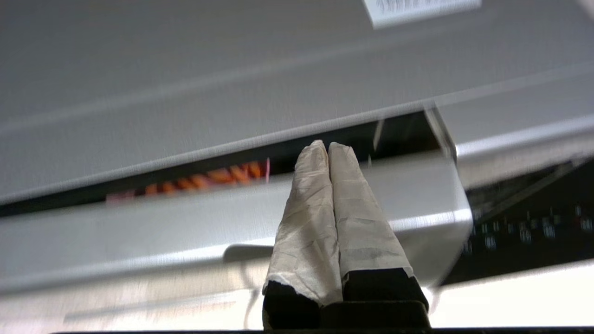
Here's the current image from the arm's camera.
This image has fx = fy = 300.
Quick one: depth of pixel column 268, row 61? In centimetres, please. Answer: about 16.2 centimetres
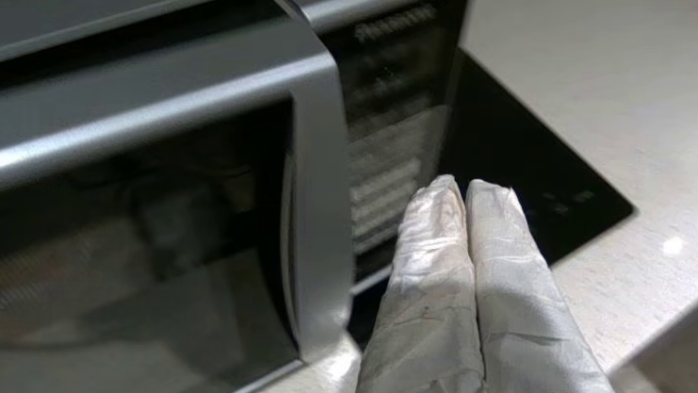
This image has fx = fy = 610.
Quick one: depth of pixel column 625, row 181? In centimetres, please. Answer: about 59.7 centimetres
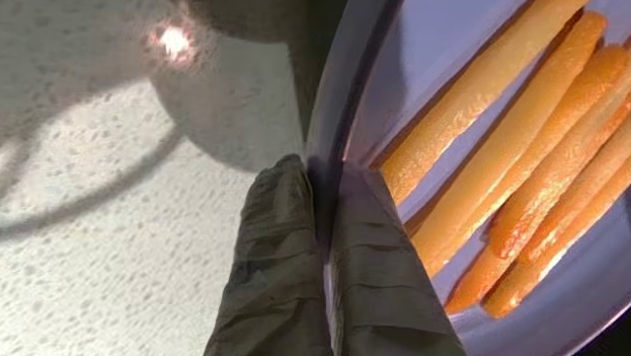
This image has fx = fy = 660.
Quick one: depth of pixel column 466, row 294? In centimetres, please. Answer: about 20.3 centimetres
